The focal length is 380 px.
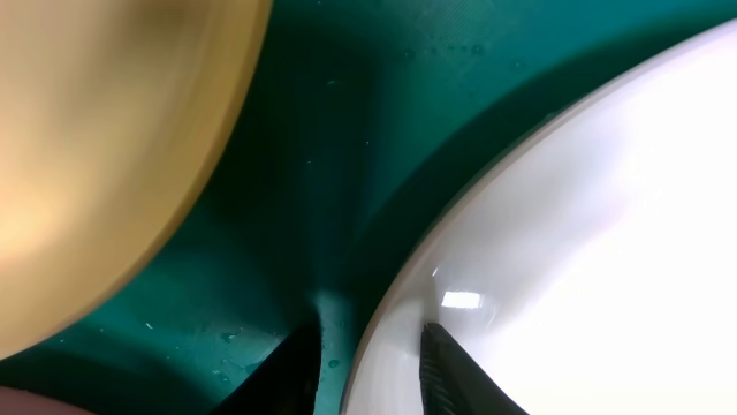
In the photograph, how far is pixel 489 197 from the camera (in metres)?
0.081

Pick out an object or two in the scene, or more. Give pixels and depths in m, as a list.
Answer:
- yellow-green plate (105, 150): 0.067 m

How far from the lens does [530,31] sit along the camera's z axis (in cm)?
7.0

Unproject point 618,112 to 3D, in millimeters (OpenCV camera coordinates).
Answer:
(51, -20, 76)

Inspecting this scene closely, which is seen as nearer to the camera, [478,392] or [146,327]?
[478,392]

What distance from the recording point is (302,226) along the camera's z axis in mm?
82

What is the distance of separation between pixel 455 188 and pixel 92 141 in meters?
0.070

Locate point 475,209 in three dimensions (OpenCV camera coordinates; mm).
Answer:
(23, 0, 82)

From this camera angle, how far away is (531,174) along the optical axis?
7.9 centimetres

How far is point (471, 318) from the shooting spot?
3.60 inches

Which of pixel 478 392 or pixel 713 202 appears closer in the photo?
pixel 478 392

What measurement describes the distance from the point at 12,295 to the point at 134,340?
2.6 centimetres

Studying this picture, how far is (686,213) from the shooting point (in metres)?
0.085

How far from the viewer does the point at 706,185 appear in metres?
0.082

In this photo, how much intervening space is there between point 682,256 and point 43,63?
13.8cm

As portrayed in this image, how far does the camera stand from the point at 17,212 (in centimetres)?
7.2

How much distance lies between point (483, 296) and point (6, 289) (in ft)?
0.336

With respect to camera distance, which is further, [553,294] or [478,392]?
[553,294]
